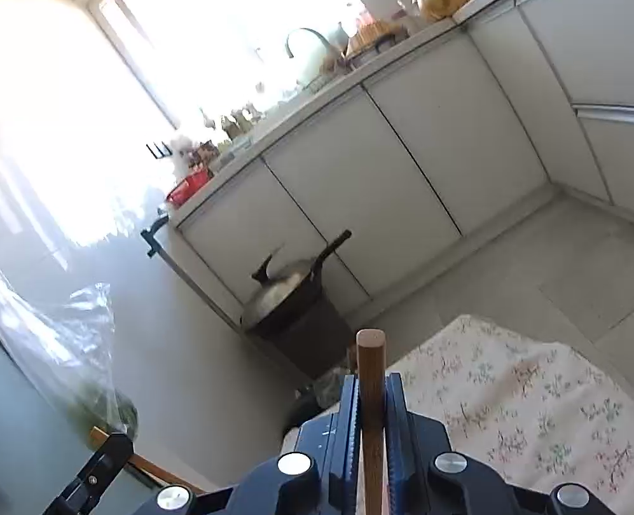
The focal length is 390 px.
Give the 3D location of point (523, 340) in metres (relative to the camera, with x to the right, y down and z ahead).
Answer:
(0.334, 0.133, 0.565)

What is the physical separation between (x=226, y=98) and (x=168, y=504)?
6.583ft

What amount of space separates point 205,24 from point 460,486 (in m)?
2.181

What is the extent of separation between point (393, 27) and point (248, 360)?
4.273 feet

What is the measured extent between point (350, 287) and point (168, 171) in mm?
938

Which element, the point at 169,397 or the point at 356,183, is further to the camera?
the point at 356,183

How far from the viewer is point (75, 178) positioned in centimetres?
100.1

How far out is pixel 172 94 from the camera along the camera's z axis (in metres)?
1.850

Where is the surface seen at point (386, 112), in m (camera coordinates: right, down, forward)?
(0.215, -0.478, 1.206)

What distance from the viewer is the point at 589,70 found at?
633 mm

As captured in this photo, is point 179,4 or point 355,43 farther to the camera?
point 179,4

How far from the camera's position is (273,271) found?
52.88 inches

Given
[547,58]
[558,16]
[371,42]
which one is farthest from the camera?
[371,42]

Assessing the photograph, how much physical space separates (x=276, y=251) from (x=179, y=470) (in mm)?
763

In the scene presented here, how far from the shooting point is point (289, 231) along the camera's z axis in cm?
135.3

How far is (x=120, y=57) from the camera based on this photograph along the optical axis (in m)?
1.765

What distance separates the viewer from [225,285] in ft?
4.680

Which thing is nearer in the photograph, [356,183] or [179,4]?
[356,183]

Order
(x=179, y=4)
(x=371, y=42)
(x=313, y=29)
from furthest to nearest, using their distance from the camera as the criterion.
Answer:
(x=179, y=4) > (x=313, y=29) > (x=371, y=42)

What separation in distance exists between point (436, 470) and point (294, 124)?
126.2 centimetres

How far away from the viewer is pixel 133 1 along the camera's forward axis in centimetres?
168.1

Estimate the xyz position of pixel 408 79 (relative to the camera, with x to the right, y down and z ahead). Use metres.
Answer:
(0.279, -0.589, 1.164)

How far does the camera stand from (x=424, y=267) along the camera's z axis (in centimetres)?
139.8
